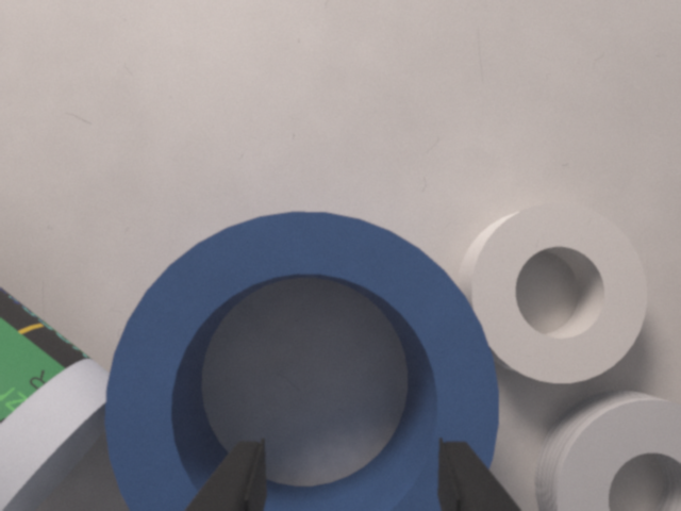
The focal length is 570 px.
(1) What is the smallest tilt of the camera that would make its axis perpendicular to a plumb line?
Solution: 85°.
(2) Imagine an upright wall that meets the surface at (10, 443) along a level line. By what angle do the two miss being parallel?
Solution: 65°.
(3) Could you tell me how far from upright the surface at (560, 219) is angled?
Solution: 90°.
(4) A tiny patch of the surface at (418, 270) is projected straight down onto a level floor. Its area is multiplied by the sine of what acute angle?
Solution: 90°.
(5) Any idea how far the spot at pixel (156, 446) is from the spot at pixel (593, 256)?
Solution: 16 centimetres.
